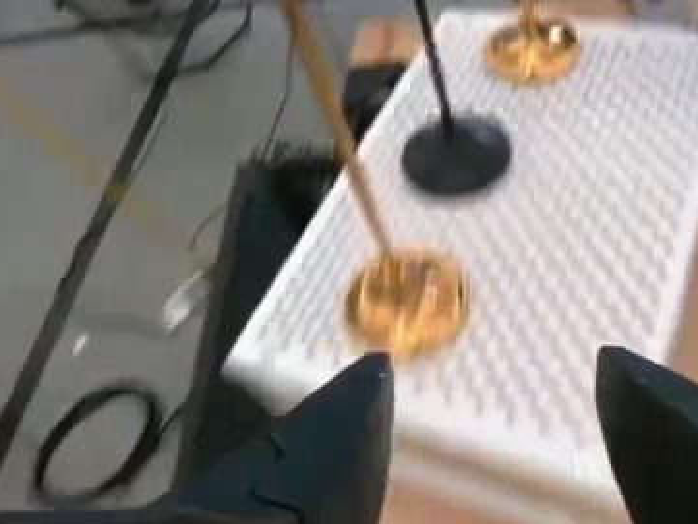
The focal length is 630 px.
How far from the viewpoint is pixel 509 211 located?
348mm

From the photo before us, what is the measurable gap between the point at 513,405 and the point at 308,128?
181.7cm

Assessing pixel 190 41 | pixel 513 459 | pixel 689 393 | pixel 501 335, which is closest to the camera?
pixel 689 393

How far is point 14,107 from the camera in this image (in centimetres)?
259.0

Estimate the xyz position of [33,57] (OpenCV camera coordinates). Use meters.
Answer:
(-1.301, -0.856, 2.785)

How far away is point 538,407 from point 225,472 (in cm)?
23.8

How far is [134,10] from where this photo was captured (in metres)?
2.352

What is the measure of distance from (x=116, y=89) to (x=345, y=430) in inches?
103.09

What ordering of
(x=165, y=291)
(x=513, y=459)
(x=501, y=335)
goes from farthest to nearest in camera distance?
(x=165, y=291), (x=501, y=335), (x=513, y=459)

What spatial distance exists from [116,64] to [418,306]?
256.9 cm

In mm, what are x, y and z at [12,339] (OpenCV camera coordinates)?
(-914, 213, 1842)

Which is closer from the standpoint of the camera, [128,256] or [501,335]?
[501,335]

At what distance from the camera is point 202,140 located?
7.019ft

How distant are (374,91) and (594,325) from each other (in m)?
0.386

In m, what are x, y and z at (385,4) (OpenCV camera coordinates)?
(0.142, -0.961, 2.335)

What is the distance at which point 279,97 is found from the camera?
2159 millimetres

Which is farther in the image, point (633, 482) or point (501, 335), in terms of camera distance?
point (501, 335)

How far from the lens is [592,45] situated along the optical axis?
409 millimetres

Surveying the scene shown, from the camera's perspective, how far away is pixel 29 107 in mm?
2562

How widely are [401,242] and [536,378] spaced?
11.4 cm

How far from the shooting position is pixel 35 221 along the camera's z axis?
2.127 m

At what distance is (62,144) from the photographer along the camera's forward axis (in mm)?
2345

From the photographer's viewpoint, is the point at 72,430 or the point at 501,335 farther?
the point at 72,430
